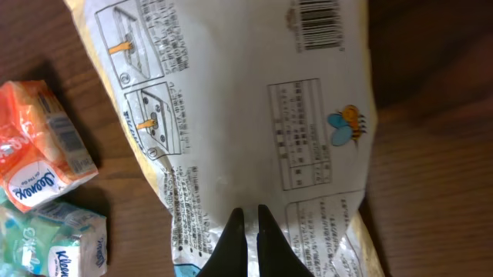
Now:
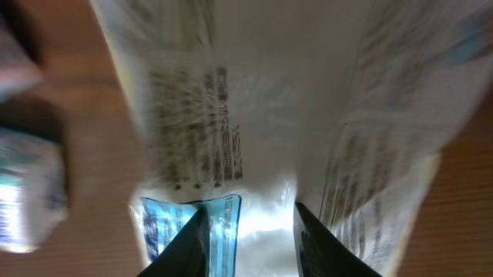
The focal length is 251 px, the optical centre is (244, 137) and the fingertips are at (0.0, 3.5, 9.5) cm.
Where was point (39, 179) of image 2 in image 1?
[92, 242]
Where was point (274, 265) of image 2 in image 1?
out of view
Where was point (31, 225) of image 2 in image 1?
[83, 275]
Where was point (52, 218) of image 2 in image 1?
[97, 272]
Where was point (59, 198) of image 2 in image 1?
[104, 257]
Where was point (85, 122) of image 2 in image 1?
[124, 203]
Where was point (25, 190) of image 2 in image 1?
[82, 250]
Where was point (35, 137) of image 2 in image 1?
[91, 212]
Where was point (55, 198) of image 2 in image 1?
[101, 257]
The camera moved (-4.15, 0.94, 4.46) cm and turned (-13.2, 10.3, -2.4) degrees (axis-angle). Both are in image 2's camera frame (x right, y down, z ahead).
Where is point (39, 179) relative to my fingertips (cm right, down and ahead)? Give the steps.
In image 1: (92, 242)
Lens distortion: small
Without the rotation = (92, 242) rotated by (13.2, -10.3, 2.4) degrees = (32, 181)
Shift in x = 32 - 39 = -7 px, too small to triangulate
Depth ≈ 11.3 cm
Right of the camera = (x - centre x) · depth / focal length = (39 - 244) · 11.3 / 251 = -9.2 cm
Down from the camera = (y - centre y) · depth / focal length = (179 - 137) · 11.3 / 251 = 1.9 cm
Offset = (right, down, depth) - fingertips = (-9.2, 1.9, 11.3) - (0.0, 3.5, 9.5) = (-9.2, -1.6, 1.8) cm
Between the fingers? no
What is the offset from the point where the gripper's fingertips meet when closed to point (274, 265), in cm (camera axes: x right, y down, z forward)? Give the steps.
In image 1: out of view, so can't triangulate
Depth ≈ 14.0 cm
Right of the camera = (x - centre x) · depth / focal length = (274 - 244) · 14.0 / 251 = 1.7 cm
Down from the camera = (y - centre y) · depth / focal length = (265 - 137) · 14.0 / 251 = 7.1 cm
Offset = (right, down, depth) - fingertips = (1.7, 7.1, 14.0) - (0.0, 3.5, 9.5) = (1.7, 3.6, 4.5) cm
Between the fingers? no
